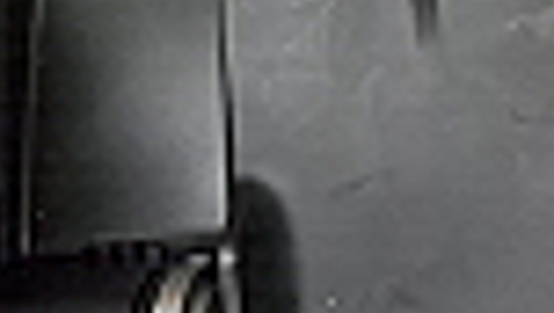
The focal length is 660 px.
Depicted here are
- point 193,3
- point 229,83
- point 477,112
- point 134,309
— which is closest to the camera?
point 134,309

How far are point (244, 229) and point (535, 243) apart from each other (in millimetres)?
166

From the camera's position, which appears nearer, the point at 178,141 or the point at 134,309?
the point at 134,309

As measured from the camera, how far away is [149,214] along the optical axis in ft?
1.591

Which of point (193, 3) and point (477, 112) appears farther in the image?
point (193, 3)

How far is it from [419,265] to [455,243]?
24mm

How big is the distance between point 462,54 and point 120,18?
0.877ft

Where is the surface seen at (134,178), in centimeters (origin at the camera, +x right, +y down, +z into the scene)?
(-10.9, 1.7, 49.5)

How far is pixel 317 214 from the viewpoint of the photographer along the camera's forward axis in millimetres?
418

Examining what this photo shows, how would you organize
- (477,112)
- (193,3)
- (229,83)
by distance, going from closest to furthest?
(477,112) → (229,83) → (193,3)

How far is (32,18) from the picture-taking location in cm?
52.4

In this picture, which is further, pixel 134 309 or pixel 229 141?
pixel 229 141

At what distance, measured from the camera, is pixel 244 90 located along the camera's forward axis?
1.449 feet

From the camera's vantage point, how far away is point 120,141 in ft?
1.646

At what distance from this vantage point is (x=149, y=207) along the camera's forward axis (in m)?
0.487

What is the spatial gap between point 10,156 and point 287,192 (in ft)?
0.744

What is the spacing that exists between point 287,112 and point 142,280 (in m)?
0.143

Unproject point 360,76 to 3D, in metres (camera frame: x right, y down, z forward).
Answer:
(0.051, -0.050, 0.419)

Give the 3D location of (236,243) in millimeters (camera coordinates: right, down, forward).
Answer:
(-26, 54, 407)

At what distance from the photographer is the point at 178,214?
480 mm

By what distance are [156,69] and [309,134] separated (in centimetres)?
14.8

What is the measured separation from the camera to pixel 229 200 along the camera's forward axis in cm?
43.6

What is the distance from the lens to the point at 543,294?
15.25 inches
